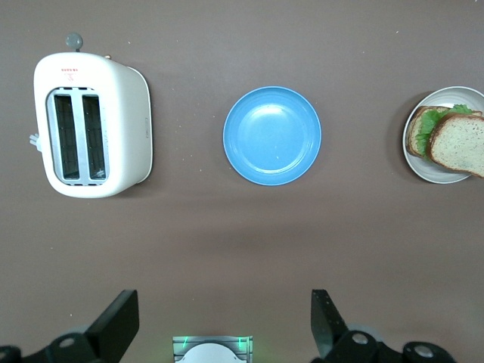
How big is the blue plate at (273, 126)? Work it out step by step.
Actual size: about 20.0 cm
Edge pixels: (272, 86), (272, 185)
Apparent size = 185 - 86 = 99 px
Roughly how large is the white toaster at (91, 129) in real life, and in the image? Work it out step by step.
Actual size: about 21.8 cm
Edge pixels: (91, 54), (91, 197)
Apparent size = 197 - 54 = 143 px
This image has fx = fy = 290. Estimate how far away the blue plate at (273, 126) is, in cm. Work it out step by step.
Distance from the camera = focal length * actual size / apparent size = 290 * 20.0 / 99 = 58.6 cm
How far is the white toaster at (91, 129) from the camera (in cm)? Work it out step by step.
Distance from the camera = focal length * actual size / apparent size = 290 * 21.8 / 143 = 44.2 cm
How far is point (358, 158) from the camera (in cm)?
62.7
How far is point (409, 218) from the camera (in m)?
0.66
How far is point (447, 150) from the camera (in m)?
0.57
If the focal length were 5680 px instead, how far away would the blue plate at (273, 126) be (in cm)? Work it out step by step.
Distance from the camera = focal length * actual size / apparent size = 5680 * 20.0 / 99 = 1147.5 cm
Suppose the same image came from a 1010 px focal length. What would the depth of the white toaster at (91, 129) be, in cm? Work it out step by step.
Distance from the camera = focal length * actual size / apparent size = 1010 * 21.8 / 143 = 154.0 cm
